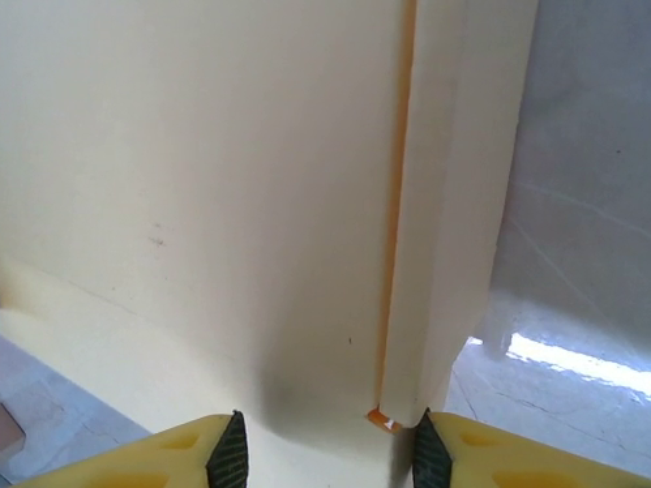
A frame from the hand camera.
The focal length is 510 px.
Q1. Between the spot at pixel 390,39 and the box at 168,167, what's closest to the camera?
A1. The spot at pixel 390,39.

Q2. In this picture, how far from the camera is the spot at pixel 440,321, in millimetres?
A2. 81 mm.

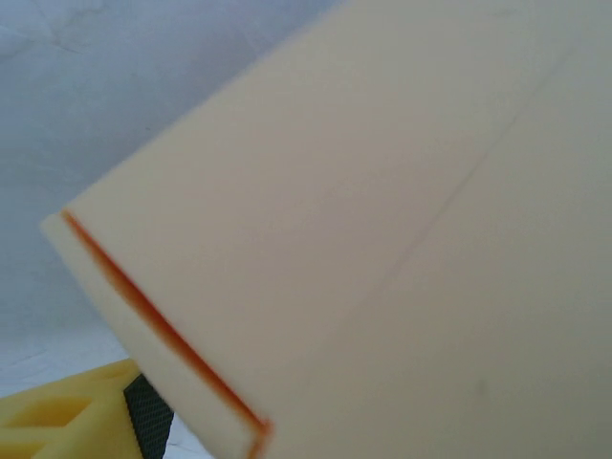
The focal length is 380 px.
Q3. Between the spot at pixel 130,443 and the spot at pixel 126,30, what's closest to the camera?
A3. The spot at pixel 130,443.

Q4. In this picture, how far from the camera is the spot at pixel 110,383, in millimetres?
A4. 73 mm.

